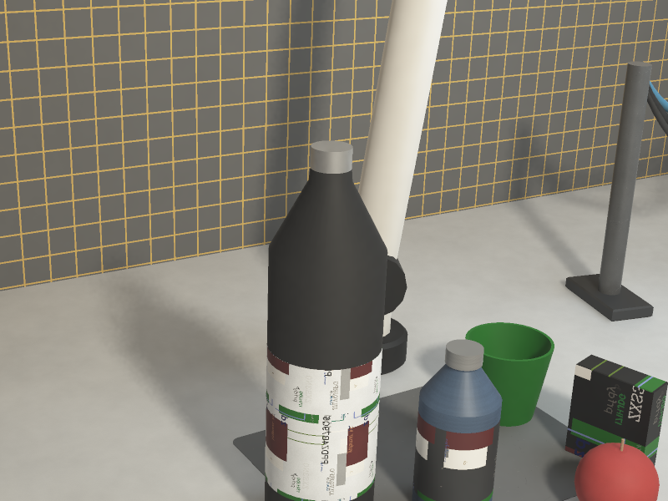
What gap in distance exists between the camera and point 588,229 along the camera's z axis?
62.17 inches

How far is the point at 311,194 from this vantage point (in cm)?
79.3

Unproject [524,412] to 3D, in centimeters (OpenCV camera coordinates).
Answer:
(17.9, 15.3, 104.9)

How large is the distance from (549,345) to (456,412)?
22.0 cm

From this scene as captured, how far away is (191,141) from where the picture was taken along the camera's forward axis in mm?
1370

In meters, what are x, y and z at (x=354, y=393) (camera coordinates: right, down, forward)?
(0.015, 0.106, 0.825)

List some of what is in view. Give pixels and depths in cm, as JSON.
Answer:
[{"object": "box", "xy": [614, 407], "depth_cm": 96.7}, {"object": "bottle", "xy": [324, 339], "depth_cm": 80.2}]

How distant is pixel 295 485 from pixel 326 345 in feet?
0.40

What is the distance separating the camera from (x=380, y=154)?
1074 millimetres

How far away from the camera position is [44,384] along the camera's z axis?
3.602ft

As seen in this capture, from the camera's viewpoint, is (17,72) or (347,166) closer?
(347,166)

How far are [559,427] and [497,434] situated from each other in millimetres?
184

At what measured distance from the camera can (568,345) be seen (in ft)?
4.01

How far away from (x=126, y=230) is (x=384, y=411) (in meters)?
0.46

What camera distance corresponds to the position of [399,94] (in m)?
1.05

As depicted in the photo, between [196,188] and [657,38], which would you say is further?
[657,38]

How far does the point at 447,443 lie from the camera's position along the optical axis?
876 millimetres
